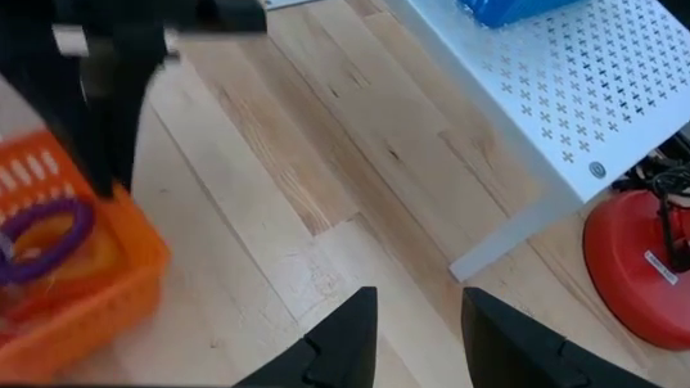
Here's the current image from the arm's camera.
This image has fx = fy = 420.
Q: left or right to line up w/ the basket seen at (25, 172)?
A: left
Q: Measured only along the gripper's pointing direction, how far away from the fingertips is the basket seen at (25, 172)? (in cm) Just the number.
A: 12.4
